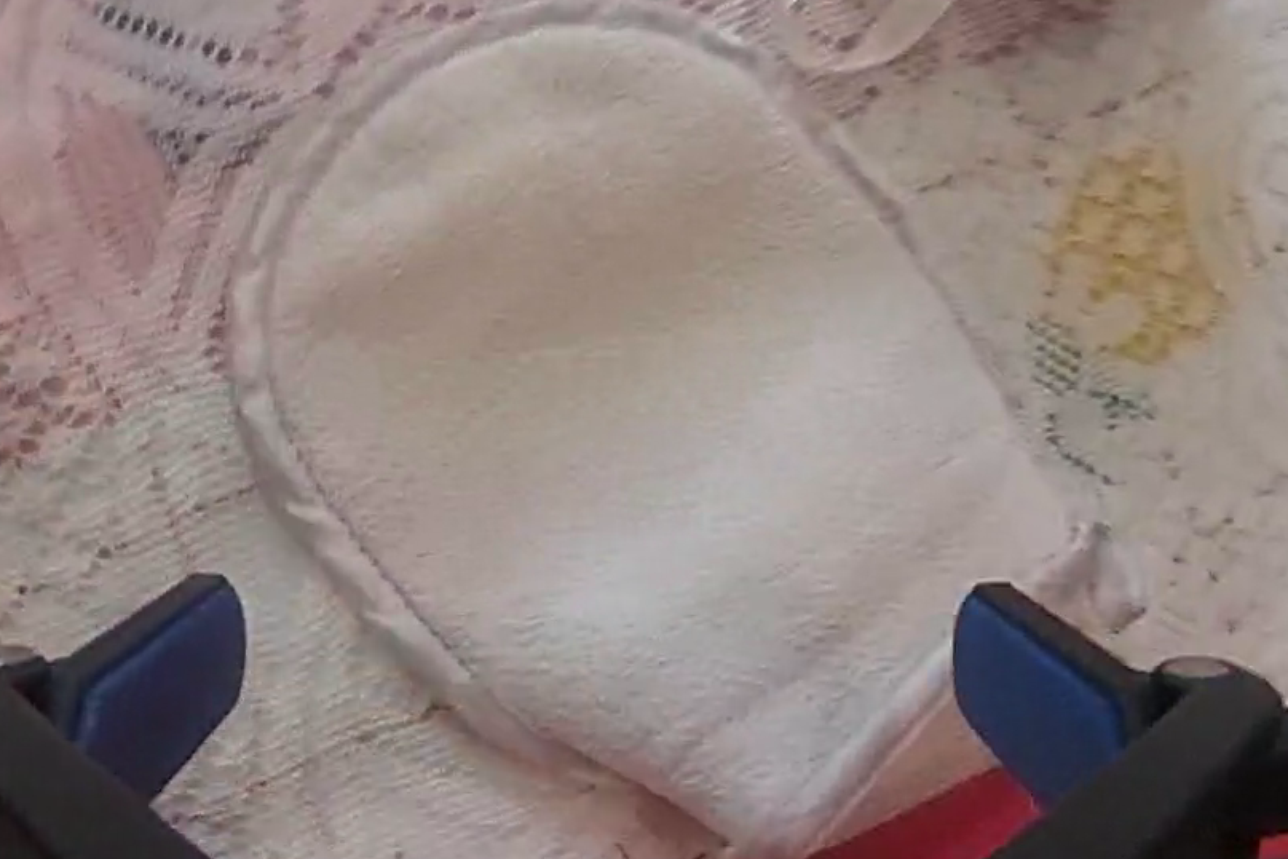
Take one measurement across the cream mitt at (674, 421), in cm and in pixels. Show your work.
True size ≈ 12.6 cm
Edge pixels: (372, 637), (918, 248)
Size in pixels = √((918 - 372)² + (637 - 248)²) = 670 px
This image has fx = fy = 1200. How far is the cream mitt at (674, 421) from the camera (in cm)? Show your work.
Distance = focal length × true size / size in pixels = 1200 × 12.6 / 670 = 22.6 cm
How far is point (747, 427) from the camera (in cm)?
21.0
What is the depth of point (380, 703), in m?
0.199
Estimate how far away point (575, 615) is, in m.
0.196
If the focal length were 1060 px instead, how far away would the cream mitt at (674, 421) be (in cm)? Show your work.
Distance = focal length × true size / size in pixels = 1060 × 12.6 / 670 = 19.9 cm
